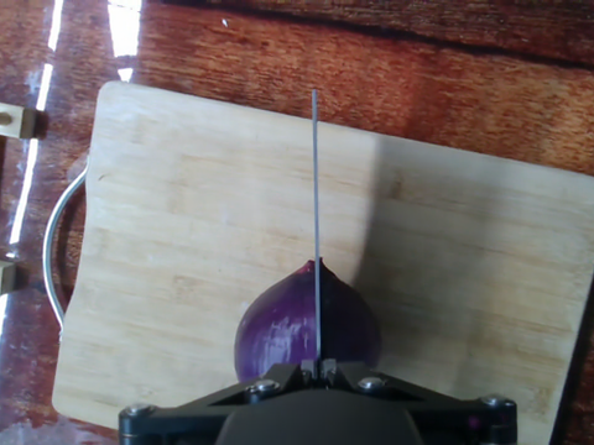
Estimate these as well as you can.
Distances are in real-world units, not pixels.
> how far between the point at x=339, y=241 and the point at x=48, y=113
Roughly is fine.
9 inches
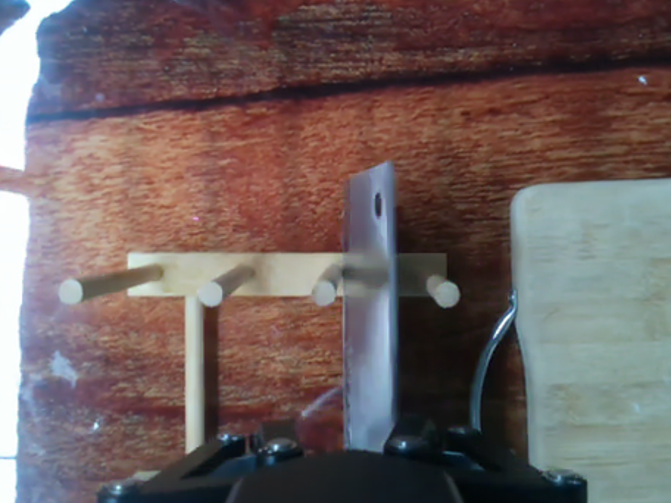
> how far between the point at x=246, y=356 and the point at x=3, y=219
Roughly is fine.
6 inches
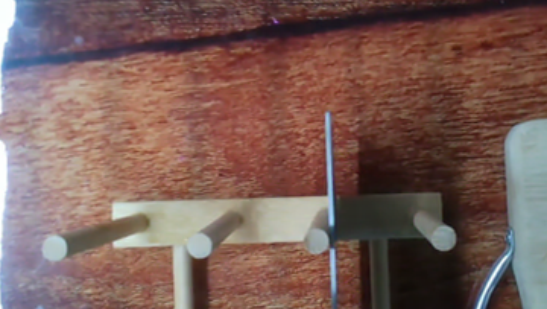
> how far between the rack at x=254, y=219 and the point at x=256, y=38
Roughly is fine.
4 inches
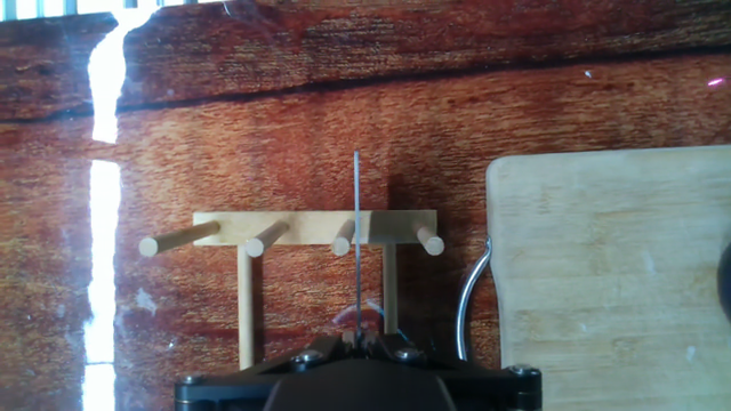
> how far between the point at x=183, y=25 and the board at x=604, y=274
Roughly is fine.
13 inches
